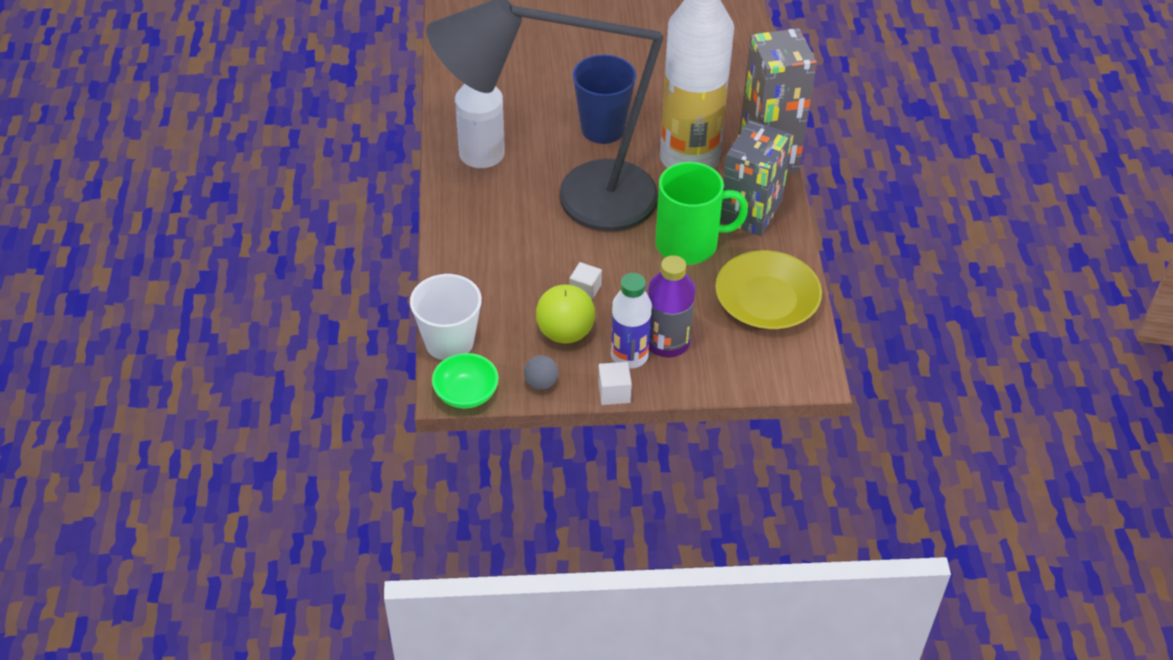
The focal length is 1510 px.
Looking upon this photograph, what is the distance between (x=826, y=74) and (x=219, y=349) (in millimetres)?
1643

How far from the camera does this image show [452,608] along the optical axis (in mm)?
1515

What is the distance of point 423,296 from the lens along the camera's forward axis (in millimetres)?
1919

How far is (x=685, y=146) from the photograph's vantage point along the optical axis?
83.55 inches

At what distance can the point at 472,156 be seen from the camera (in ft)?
7.066

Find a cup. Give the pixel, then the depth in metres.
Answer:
(446, 309), 1.953 metres

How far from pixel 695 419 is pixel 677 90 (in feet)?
1.529

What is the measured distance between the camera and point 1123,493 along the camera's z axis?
115.68 inches

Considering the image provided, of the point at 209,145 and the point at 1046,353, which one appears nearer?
the point at 1046,353

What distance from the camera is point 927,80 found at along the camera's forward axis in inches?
147.57

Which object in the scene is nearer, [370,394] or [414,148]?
[370,394]

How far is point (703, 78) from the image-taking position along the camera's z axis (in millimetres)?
2028

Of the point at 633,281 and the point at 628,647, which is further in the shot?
the point at 633,281

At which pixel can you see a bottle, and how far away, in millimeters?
(480, 126), 2110 millimeters

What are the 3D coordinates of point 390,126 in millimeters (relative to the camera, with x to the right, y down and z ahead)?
(-471, -489, 3614)

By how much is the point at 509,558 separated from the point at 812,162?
128.5 cm

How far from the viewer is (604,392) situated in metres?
1.870

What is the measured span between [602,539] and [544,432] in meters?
0.277

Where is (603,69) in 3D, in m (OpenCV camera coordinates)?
(0.025, -0.378, 2.192)
